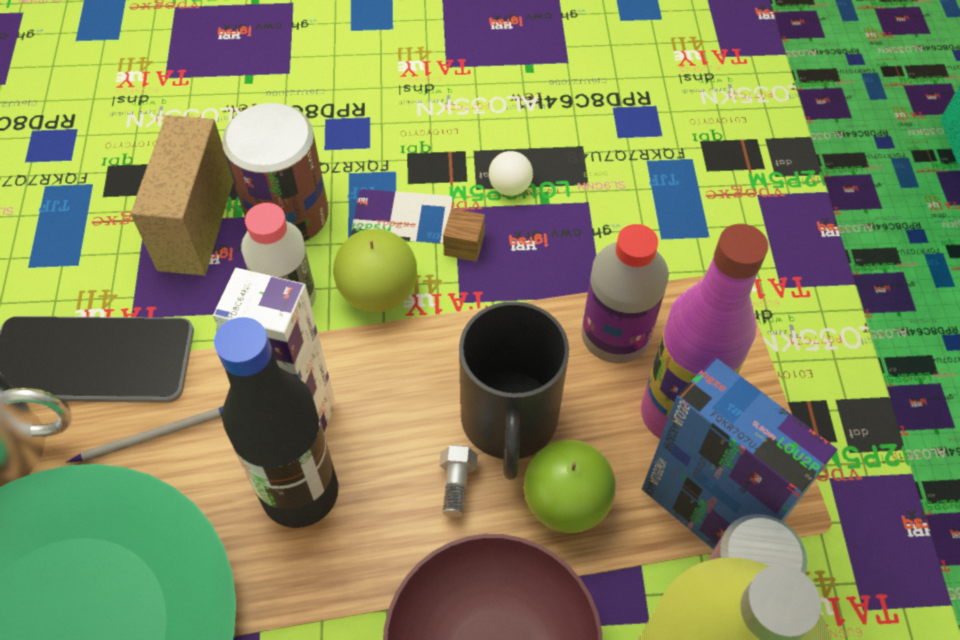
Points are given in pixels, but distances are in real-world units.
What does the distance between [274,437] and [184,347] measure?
0.763 feet

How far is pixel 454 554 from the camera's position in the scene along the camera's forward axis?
0.720 metres

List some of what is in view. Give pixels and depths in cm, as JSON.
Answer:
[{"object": "bottle", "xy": [707, 322], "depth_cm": 66.3}, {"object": "pen", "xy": [147, 435], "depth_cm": 79.1}]

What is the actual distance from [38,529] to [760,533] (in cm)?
51.7

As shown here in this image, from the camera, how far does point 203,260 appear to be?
0.870 meters

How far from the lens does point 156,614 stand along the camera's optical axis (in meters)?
0.722

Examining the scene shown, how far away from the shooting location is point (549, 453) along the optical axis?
0.732 m

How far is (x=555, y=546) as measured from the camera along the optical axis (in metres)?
0.754

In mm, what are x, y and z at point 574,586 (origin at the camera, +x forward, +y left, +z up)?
(706, -66, -186)

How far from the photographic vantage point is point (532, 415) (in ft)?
2.391

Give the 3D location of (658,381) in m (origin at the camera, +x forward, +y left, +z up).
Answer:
(0.746, -0.132, -0.045)

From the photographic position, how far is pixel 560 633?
0.711 m

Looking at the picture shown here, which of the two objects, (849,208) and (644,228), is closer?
(644,228)

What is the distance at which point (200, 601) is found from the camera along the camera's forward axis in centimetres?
71.9

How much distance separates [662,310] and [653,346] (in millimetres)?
37

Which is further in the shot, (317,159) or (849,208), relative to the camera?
(849,208)

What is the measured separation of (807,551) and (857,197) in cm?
148.3

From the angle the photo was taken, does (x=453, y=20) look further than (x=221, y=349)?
Yes
